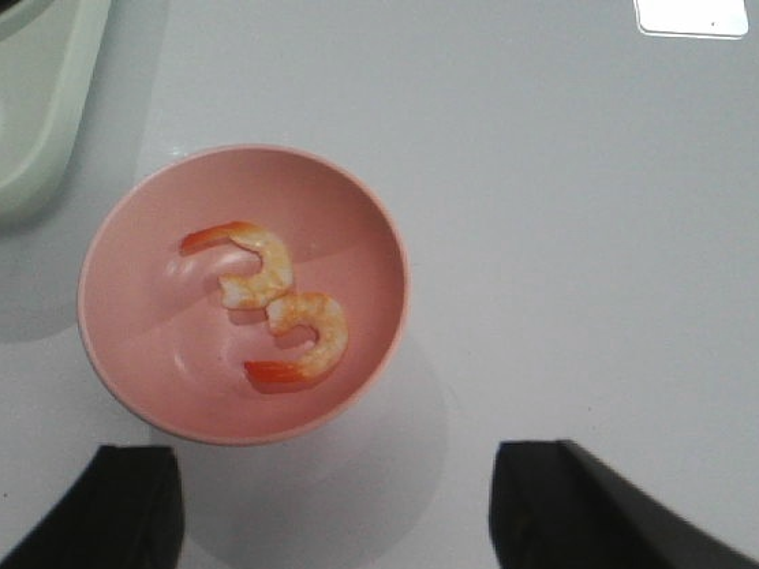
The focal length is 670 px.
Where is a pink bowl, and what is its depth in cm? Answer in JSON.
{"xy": [164, 344], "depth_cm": 30.9}
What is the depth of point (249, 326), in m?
0.322
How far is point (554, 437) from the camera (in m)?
0.307
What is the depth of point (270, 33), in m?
0.406
